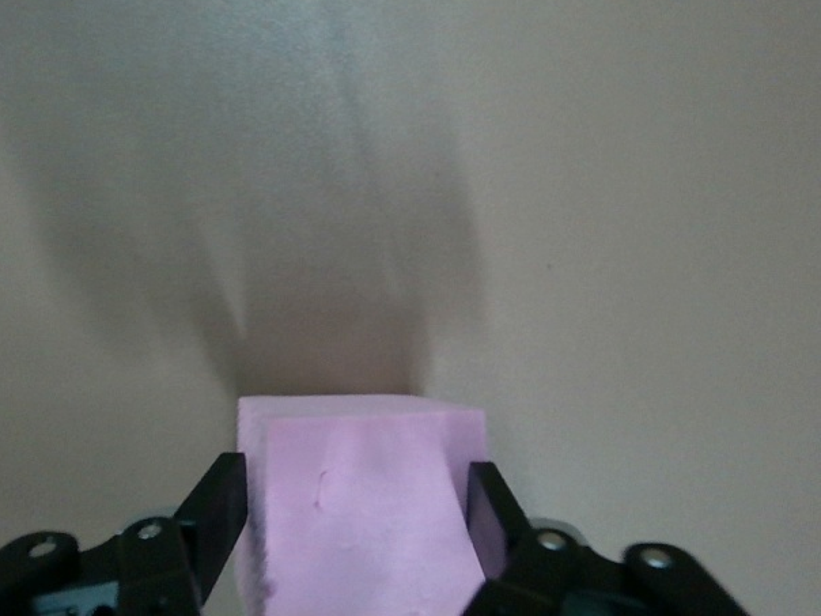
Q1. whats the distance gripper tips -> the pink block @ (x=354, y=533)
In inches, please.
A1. 0.8 in

